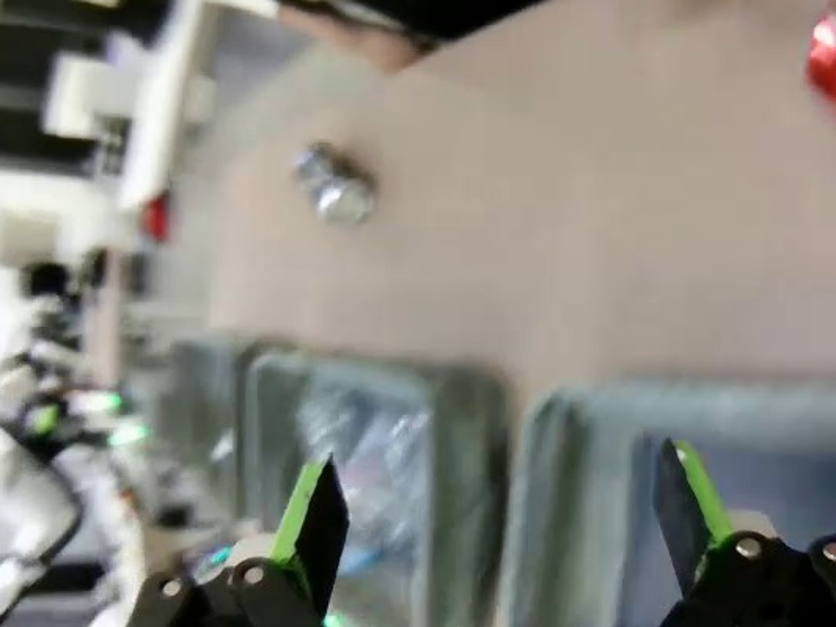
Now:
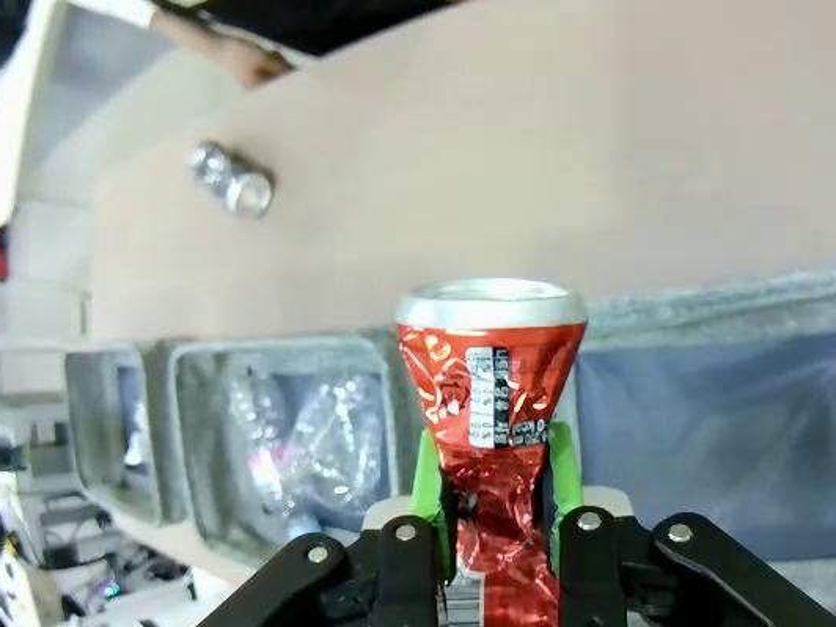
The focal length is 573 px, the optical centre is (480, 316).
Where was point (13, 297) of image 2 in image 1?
[169, 261]
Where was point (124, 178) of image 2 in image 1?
[246, 172]
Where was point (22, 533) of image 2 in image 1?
[144, 489]
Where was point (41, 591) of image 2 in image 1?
[153, 545]
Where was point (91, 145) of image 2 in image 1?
[253, 125]
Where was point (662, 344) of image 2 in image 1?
[739, 437]
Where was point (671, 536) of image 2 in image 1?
on the gripper
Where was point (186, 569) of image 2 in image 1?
hidden
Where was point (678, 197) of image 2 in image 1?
[782, 253]
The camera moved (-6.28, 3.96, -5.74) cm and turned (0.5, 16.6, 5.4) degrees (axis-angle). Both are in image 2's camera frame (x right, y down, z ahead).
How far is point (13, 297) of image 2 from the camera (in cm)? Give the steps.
In image 1: (169, 261)
Lens distortion: too large to triangulate
Depth ≈ 356.1 cm
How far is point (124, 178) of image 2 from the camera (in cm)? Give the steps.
In image 1: (246, 172)
Lens distortion: too large to triangulate
Depth ≈ 75.8 cm
